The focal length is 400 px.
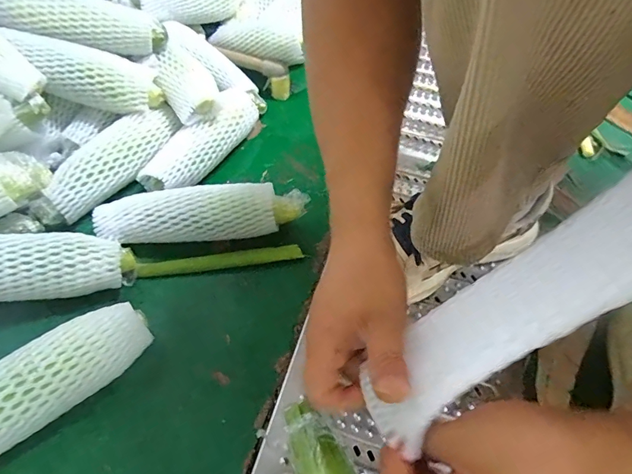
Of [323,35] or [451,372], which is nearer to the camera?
[451,372]

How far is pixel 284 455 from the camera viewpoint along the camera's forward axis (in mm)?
373

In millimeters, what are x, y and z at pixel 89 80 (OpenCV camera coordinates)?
(-287, -198, 509)

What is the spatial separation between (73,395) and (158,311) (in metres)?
0.121

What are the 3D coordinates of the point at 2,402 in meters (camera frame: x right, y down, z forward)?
(-0.256, 0.135, 0.328)

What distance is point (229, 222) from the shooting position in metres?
0.475

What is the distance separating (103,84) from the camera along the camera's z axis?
0.512 metres

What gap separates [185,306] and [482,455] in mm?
344

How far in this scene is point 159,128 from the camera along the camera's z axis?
21.73 inches

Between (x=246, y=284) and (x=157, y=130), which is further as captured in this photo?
(x=157, y=130)

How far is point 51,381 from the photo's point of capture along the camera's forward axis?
34.4 centimetres

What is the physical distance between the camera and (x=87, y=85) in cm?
51.2

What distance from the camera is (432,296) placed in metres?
0.492

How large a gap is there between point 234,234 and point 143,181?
0.158 metres

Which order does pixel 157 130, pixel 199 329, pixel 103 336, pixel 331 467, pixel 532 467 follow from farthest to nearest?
pixel 157 130, pixel 199 329, pixel 103 336, pixel 331 467, pixel 532 467

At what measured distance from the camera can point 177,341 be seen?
444mm

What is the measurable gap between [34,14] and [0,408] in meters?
0.463

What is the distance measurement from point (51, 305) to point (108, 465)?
18.1cm

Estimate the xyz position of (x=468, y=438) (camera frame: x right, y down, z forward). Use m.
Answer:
(0.091, 0.120, 0.239)

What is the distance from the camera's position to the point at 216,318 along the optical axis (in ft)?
1.527

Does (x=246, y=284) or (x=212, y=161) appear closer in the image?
(x=246, y=284)

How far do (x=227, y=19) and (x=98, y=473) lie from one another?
0.739 metres

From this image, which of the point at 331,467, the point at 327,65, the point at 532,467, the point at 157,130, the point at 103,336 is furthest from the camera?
the point at 157,130
